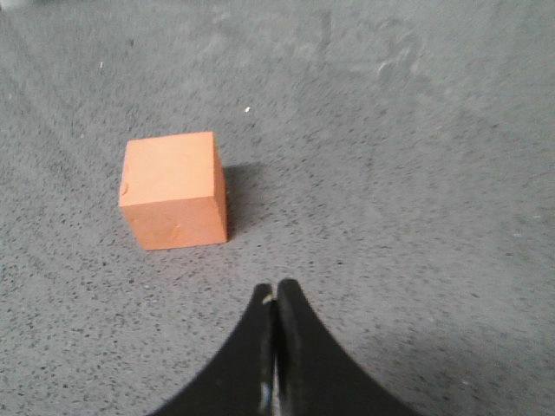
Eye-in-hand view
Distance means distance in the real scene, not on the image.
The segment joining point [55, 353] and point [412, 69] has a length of 0.396 m.
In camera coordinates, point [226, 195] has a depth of 0.349 m.
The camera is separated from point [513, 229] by 0.317 m.
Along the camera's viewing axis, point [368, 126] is 0.390 m out.
